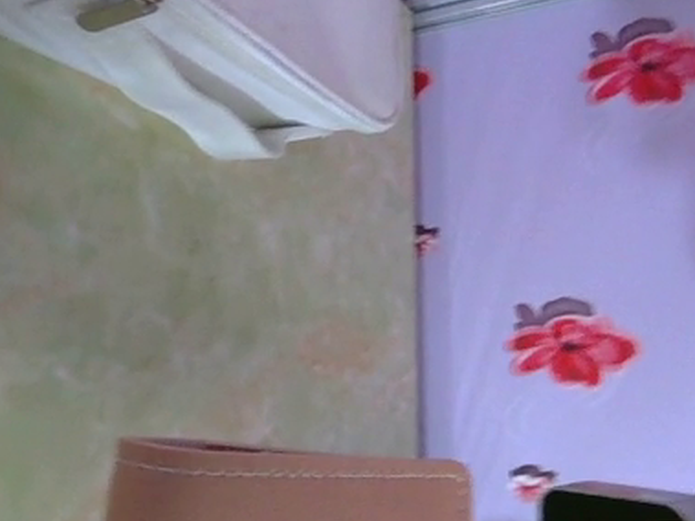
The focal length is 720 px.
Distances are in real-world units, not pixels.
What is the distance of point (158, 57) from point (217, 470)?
8.63 inches

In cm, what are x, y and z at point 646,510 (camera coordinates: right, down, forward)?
(8.1, 6.8, 19.9)

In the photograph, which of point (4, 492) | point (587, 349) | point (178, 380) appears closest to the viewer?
point (4, 492)

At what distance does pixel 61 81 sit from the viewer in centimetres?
31.4

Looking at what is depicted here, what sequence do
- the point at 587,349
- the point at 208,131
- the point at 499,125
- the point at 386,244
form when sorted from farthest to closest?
1. the point at 499,125
2. the point at 587,349
3. the point at 386,244
4. the point at 208,131

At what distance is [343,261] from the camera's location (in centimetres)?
57.4

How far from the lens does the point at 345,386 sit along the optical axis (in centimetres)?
56.3

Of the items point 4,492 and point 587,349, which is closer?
point 4,492

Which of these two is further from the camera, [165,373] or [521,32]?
[521,32]

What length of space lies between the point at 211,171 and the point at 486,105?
0.440 m

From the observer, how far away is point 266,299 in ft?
1.522

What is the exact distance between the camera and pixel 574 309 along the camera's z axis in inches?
28.32

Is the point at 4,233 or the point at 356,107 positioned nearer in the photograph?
the point at 4,233

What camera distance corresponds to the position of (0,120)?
11.14 inches

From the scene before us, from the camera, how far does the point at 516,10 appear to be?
0.775 metres

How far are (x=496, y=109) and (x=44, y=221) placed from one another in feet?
1.868

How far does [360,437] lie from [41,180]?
362mm

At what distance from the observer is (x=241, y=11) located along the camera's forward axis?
28.3 cm

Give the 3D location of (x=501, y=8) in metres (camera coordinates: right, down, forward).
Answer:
(0.159, -0.263, 0.775)

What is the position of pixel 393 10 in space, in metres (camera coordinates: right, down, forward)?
(0.026, -0.148, 0.436)

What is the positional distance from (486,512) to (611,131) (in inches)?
15.63

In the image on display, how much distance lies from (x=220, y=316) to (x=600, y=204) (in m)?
0.449

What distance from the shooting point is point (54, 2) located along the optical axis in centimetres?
25.8
